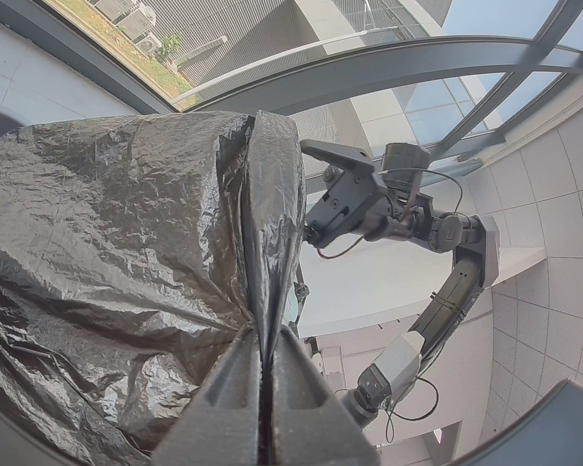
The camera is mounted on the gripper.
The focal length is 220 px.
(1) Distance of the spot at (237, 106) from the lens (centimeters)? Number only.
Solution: 75.0
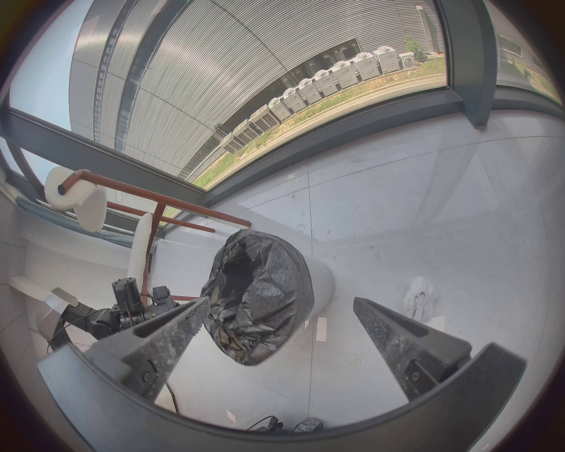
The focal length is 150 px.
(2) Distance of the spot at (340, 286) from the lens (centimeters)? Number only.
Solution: 39.9
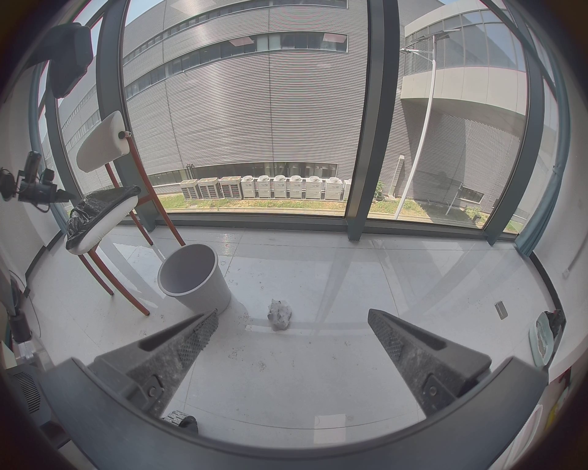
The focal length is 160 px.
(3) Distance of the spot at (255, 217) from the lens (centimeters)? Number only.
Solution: 100.2
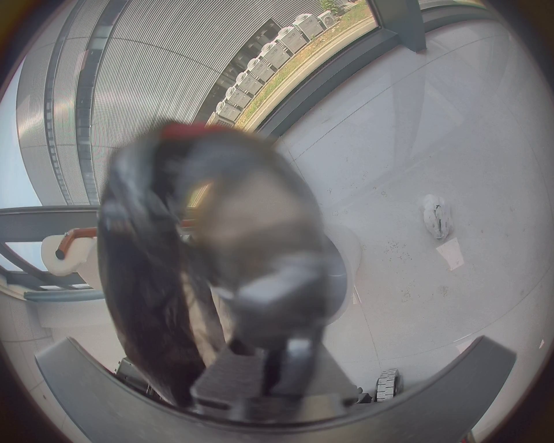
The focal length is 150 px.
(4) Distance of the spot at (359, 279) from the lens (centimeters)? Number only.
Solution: 40.3
